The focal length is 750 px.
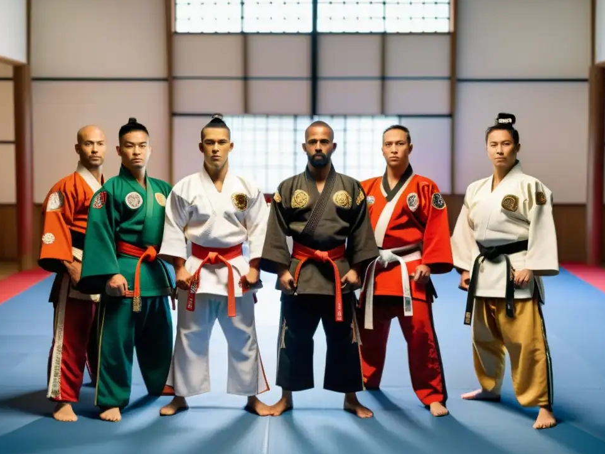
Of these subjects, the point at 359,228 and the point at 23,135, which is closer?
the point at 359,228

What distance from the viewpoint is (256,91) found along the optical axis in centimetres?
940

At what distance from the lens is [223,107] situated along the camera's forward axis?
9.40 m

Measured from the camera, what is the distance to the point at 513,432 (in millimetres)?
3381

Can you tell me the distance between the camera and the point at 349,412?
3.67 metres

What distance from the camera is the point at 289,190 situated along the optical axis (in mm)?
3562

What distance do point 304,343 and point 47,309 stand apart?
3.46m

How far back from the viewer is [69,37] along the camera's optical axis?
30.6 ft

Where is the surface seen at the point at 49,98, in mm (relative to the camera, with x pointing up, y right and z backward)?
(1608, -3158, -9366)

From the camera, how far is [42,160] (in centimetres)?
942

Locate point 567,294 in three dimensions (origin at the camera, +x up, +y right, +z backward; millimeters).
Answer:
(-640, 2503, -7049)

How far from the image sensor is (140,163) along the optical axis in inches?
143

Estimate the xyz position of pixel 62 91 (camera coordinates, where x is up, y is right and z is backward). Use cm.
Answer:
(169, -300, -936)

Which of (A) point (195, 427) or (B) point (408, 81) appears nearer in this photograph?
(A) point (195, 427)

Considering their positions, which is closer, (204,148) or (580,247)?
(204,148)

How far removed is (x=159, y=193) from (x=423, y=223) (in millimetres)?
1315

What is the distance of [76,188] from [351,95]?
20.1 feet

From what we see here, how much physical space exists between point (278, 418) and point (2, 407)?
139 centimetres

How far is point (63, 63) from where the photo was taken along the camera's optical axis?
934cm

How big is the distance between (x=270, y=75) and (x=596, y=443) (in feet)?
22.9

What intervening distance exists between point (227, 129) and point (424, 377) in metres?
1.56
